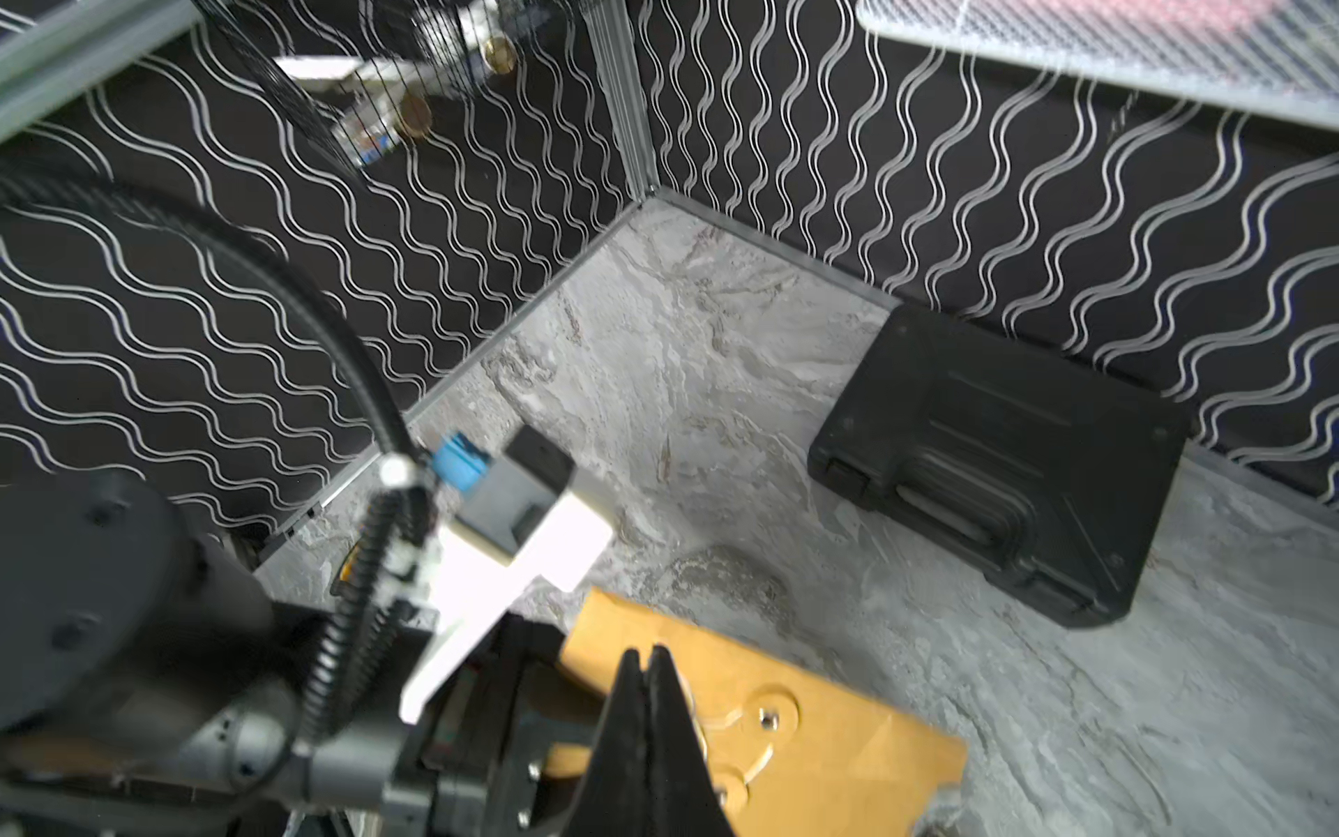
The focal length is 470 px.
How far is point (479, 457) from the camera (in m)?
0.158
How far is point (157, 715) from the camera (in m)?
0.130
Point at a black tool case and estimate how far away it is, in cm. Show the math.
Location: (983, 440)
Edge pixels: (955, 553), (1066, 360)
Span in pixels = sqrt((1066 - 955)**2 + (553 - 360)**2) = 223 px
True span ~ 18.8 cm
Depth = focal length * true span / span in pixels = 470 * 18.8 / 223 = 39.6 cm
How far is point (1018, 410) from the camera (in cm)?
39.5
